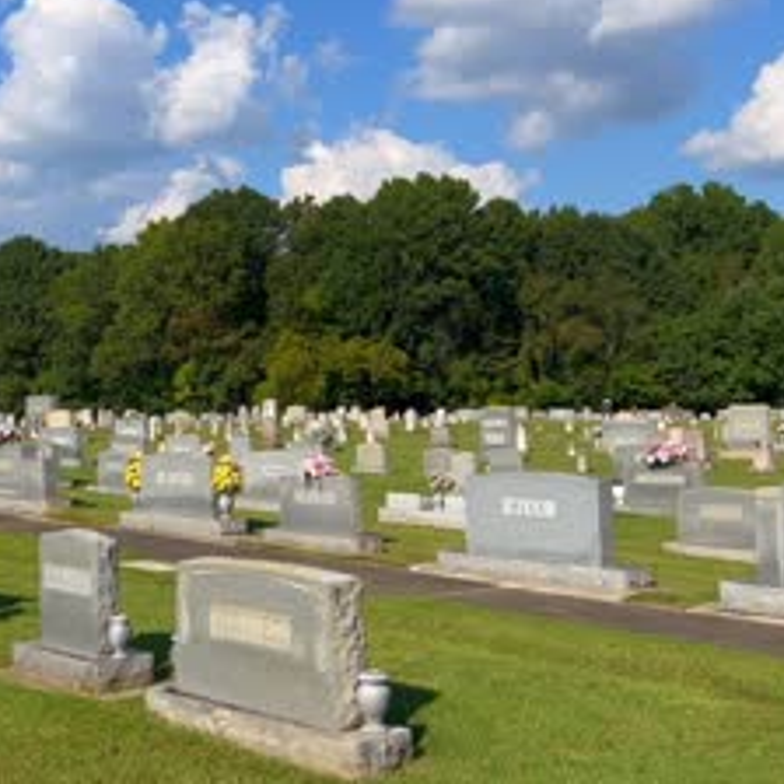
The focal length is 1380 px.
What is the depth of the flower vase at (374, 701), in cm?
855.1
